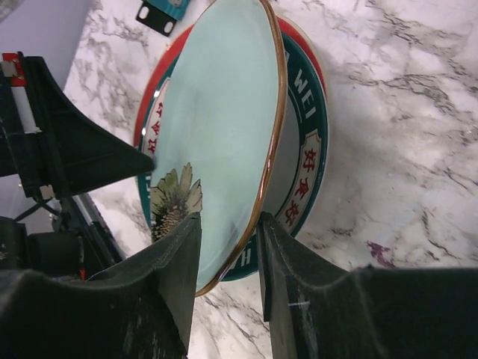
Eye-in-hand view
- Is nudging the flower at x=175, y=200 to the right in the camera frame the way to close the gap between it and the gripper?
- Yes.
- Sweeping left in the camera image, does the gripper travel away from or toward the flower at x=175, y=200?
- Toward.
